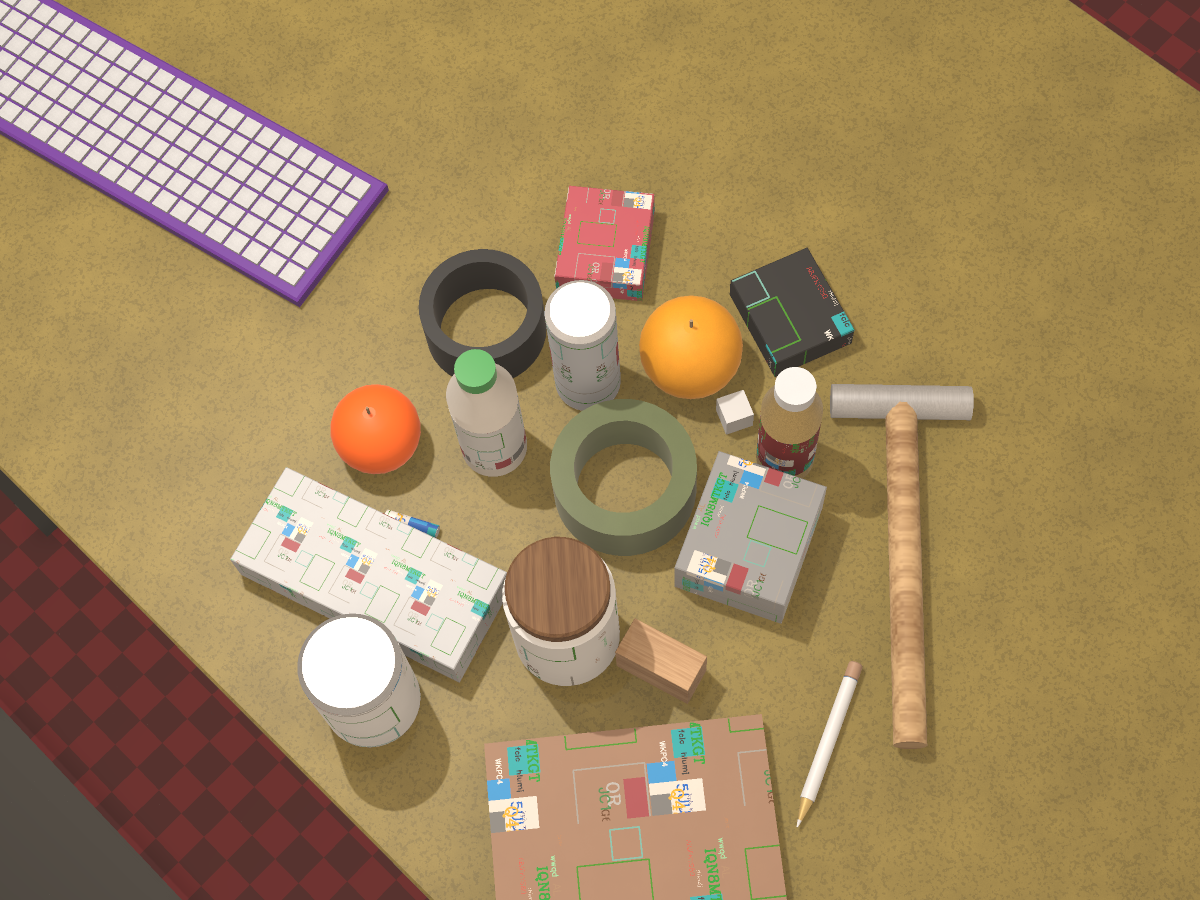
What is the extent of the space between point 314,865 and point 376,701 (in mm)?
1084

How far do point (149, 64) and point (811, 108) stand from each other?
0.577 m

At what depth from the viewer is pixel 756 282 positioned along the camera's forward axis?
146.4cm

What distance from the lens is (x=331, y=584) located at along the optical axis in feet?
4.494

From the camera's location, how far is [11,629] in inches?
94.62

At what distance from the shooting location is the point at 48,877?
1.504 m

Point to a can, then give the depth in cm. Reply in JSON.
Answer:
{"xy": [583, 343], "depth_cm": 133.6}

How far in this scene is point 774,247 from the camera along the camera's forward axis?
4.941 ft

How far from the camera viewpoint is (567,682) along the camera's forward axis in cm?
135.8

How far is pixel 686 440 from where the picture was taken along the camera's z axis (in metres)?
1.393

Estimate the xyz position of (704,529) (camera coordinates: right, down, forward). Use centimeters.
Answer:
(7.9, 6.0, 136.5)

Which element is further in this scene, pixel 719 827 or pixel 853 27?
pixel 853 27

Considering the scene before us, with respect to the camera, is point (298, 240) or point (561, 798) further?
point (298, 240)

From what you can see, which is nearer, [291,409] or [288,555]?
[288,555]

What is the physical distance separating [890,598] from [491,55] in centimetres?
59.7

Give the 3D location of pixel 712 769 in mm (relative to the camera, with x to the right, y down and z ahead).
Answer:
(83, 235, 1328)

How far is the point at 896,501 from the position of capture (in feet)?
4.571

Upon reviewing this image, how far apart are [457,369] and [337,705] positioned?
25.4 cm
